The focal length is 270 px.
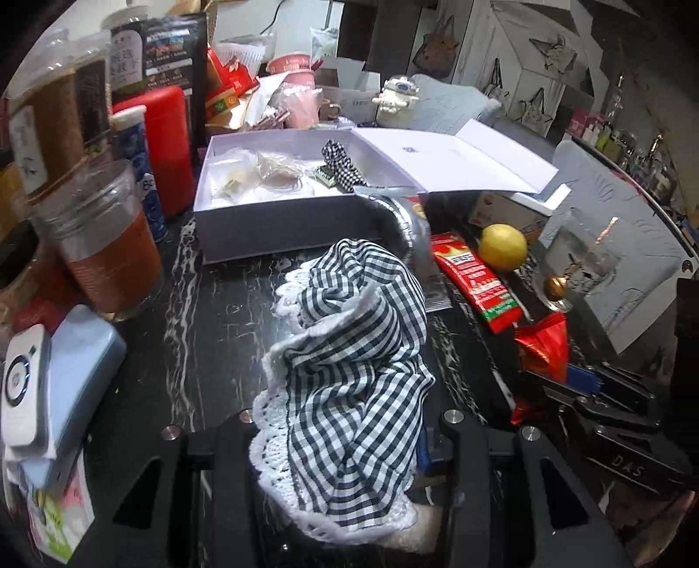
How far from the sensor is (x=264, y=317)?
199mm

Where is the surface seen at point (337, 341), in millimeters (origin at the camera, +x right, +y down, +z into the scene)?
(-3, 14, 80)

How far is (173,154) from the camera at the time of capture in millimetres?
216

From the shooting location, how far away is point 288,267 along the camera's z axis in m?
0.236

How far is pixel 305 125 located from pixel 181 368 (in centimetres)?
41.8

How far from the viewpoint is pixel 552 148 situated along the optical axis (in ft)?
4.588

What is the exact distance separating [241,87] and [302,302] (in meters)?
0.491

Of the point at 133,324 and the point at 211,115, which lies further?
the point at 211,115

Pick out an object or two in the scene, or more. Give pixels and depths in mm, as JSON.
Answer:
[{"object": "box", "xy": [284, 232], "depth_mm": 231}, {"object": "dark marble table", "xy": [197, 341], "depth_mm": 175}, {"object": "black-and-white checked cloth", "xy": [350, 372], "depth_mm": 80}]

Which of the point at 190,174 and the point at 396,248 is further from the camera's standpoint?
the point at 190,174

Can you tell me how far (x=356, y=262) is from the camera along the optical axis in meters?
0.105

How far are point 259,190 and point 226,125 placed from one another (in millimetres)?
151

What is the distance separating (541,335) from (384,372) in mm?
124

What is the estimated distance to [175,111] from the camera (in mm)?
186

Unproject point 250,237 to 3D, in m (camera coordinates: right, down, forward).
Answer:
(-0.086, -0.051, 0.221)

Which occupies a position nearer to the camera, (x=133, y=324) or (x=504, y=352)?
(x=133, y=324)

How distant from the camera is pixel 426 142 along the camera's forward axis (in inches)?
14.30

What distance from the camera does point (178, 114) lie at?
194 millimetres
